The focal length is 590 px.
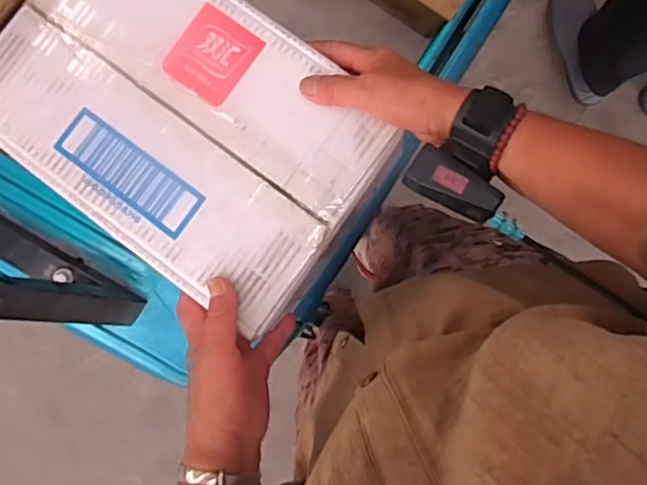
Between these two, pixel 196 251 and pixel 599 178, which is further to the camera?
pixel 196 251

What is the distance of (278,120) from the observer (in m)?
0.465

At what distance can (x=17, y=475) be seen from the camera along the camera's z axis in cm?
121.6

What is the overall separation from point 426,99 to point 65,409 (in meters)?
1.051

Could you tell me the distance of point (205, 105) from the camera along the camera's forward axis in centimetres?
46.8

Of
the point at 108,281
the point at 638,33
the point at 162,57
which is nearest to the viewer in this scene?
the point at 162,57

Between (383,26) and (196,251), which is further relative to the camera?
(383,26)

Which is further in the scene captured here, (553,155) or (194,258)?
(194,258)

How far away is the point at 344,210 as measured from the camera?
462 millimetres

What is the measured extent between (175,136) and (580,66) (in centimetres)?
91.7

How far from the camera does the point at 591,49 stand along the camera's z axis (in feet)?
3.467

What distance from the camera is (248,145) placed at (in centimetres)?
46.7

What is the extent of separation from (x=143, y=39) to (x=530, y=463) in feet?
1.346

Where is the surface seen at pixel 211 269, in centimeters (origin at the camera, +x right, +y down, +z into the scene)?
(-8.6, 1.8, 47.1)

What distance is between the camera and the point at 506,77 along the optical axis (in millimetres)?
1266

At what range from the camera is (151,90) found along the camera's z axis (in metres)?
0.474

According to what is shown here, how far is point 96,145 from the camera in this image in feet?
1.576

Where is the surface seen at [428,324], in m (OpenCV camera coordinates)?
(0.079, 0.058, 0.445)

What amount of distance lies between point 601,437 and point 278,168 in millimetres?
301

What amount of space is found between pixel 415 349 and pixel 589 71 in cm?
92.1

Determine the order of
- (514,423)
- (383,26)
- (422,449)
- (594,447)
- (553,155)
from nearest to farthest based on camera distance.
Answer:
(594,447) → (514,423) → (422,449) → (553,155) → (383,26)

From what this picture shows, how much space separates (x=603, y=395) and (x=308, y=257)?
0.844 ft

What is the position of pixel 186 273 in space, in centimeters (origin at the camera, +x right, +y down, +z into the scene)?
(-10.5, 2.0, 47.2)
